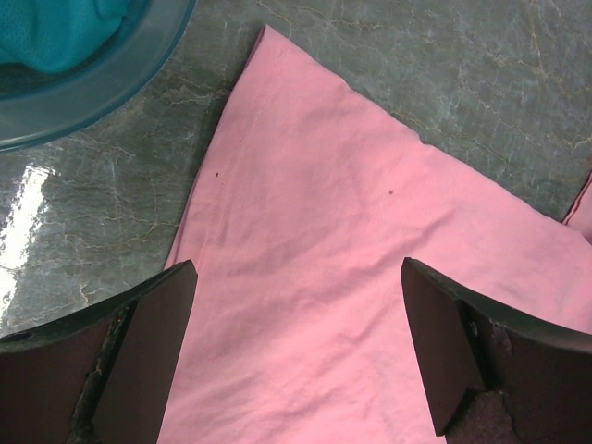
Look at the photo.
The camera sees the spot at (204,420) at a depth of two hundred thirty millimetres.
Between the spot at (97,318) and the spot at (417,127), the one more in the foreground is the spot at (97,318).
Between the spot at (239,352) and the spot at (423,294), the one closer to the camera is the spot at (423,294).
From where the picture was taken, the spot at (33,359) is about sixty-one millimetres away.
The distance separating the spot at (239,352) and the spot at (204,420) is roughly forty-eight millimetres.
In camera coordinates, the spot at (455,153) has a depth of three hundred two millimetres.
